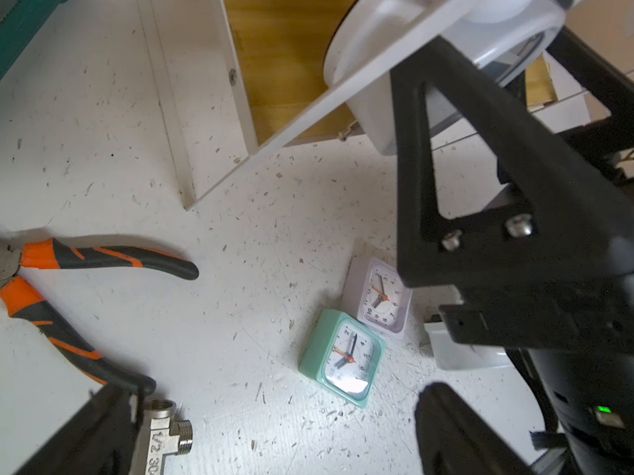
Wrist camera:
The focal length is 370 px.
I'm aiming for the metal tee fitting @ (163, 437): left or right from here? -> The metal tee fitting @ (163, 437) is positioned to the gripper's left.
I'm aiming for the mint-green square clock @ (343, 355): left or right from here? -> The mint-green square clock @ (343, 355) is positioned to the gripper's right.
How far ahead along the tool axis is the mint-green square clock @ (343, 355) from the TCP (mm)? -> The remaining forward travel before the fingers are even with the mint-green square clock @ (343, 355) is 162 millimetres.
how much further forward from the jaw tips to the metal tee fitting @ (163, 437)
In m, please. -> To be level with the metal tee fitting @ (163, 437), the gripper must still advance 0.09 metres.
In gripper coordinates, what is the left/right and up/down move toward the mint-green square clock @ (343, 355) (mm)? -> In the gripper's frame, pointing the fingers straight at the mint-green square clock @ (343, 355) calls for a shift of 57 millimetres to the right and 172 millimetres down.
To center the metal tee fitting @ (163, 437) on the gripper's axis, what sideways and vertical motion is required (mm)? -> The in-plane displacement from the gripper axis to the metal tee fitting @ (163, 437) amounts to 77 millimetres to the left and 165 millimetres down.
